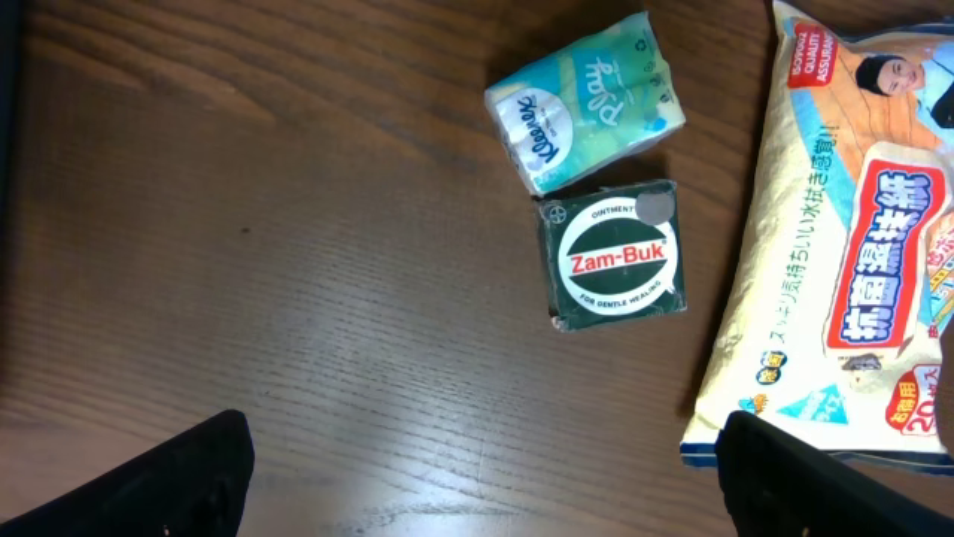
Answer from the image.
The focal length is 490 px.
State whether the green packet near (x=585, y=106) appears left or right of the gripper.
Going by the photo, right.

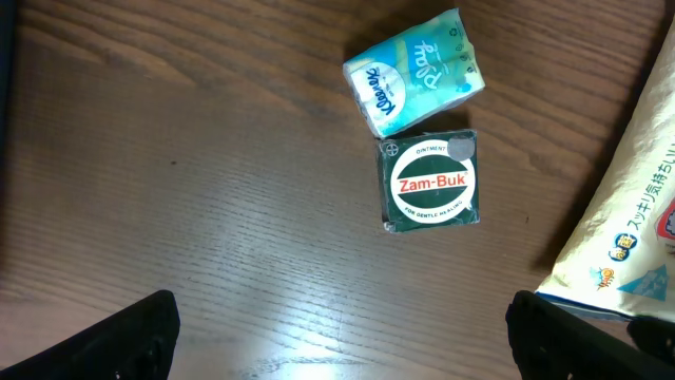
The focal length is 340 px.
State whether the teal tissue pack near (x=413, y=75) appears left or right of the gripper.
Going by the photo, right.

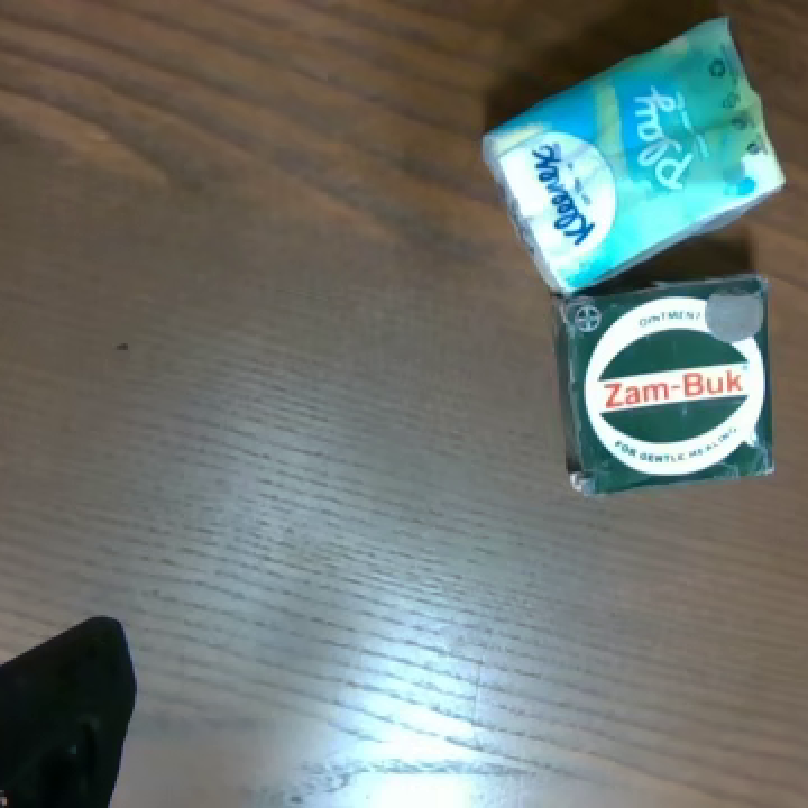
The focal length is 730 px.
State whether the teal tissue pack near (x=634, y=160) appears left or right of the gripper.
Going by the photo, right.

